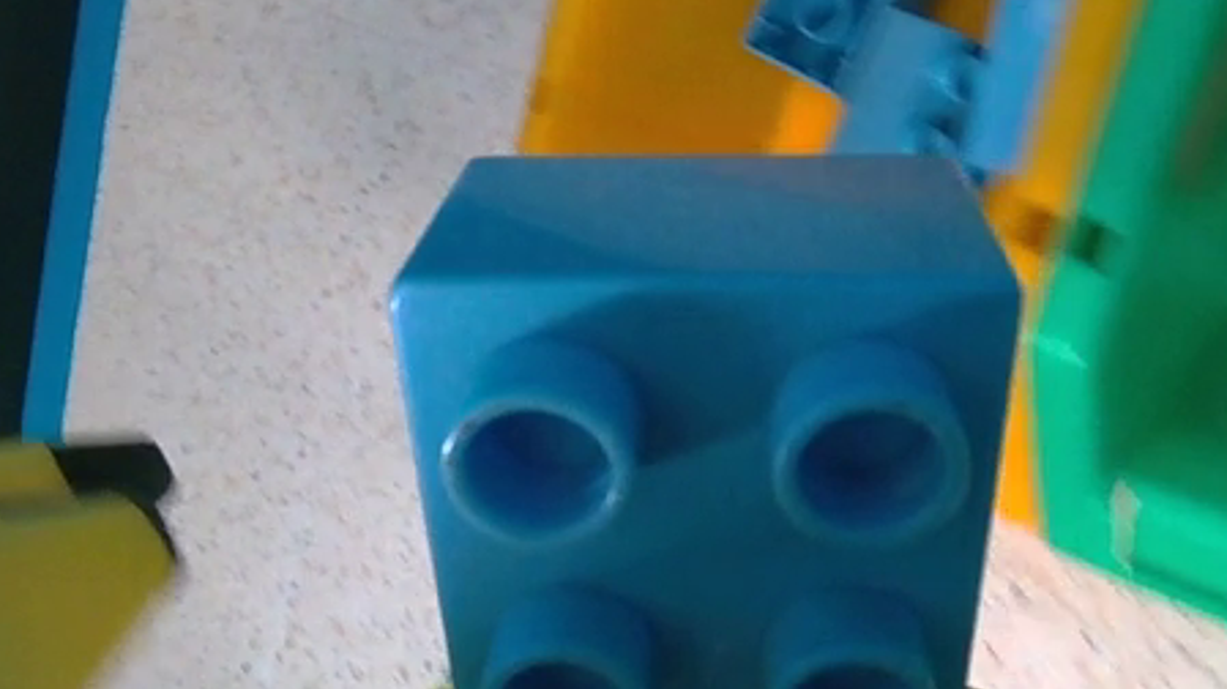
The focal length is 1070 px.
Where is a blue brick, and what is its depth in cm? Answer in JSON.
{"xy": [709, 386], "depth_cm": 5.7}
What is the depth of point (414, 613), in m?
0.372
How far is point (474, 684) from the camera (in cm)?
6.6
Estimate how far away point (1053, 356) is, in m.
0.158
